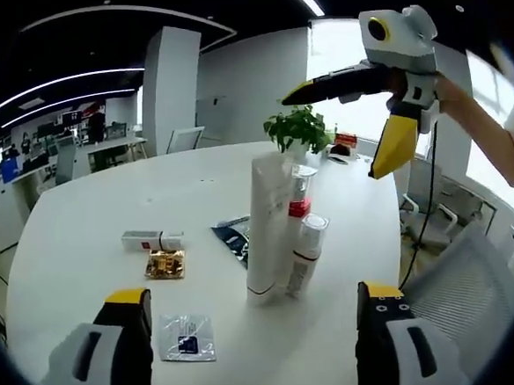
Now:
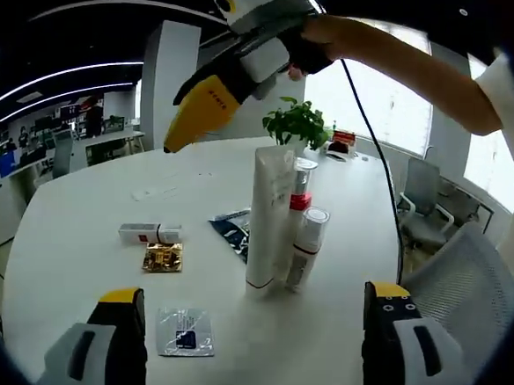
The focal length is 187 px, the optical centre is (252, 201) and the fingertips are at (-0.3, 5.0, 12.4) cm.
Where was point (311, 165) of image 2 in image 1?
[309, 172]
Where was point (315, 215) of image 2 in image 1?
[314, 222]
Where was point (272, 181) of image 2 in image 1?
[269, 191]
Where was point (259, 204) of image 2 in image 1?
[257, 213]
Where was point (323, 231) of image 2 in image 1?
[322, 238]
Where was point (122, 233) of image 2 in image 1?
[125, 240]
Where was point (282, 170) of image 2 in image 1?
[279, 180]
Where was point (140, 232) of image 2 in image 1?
[143, 239]
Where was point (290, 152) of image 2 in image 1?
[288, 160]
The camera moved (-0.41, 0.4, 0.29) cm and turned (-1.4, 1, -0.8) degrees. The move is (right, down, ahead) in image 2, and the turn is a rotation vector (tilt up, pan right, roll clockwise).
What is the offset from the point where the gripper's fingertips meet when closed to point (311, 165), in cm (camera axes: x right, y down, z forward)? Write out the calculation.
Same point in image 1: (309, 172)
Lens distortion: small
With the camera's turn undone = (309, 172) rotated by (1.4, -1, 0.8) degrees = (306, 168)
Disparity in x = 306 − 311 = -5 px, too small to triangulate
Depth by eye ≈ 19.0 cm
Right of the camera ≈ 6.3 cm
Down from the camera ≈ -3.8 cm
From the fingertips = (right, down, depth) − fingertips = (6.3, -3.8, 19.0) − (-0.3, 5.0, 12.4) = (6.6, -8.8, 6.6) cm
Between the fingers? no
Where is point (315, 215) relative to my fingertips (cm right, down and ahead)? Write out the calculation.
Same point in image 1: (314, 222)
Lens distortion: small
With the camera's turn undone = (314, 222) rotated by (1.4, -1, 0.8) degrees = (310, 218)
Disparity in x = 310 − 315 = -5 px, too small to triangulate
Depth by eye ≈ 18.4 cm
Right of the camera ≈ 6.5 cm
Down from the camera ≈ 1.5 cm
From the fingertips = (right, down, depth) − fingertips = (6.5, 1.5, 18.4) − (-0.3, 5.0, 12.4) = (6.8, -3.5, 6.0) cm
Between the fingers? no
